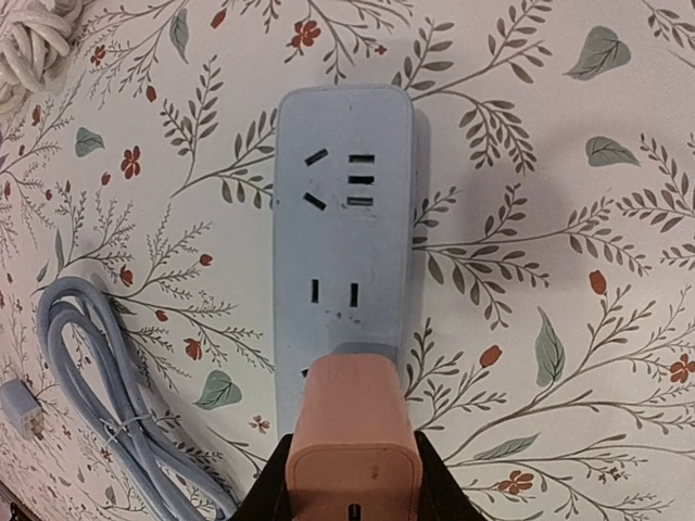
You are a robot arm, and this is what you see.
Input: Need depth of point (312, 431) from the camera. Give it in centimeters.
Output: Somewhere near 7.0cm.
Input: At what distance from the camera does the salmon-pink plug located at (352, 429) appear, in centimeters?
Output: It's about 6.9cm away.
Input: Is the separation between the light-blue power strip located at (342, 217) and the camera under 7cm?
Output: no
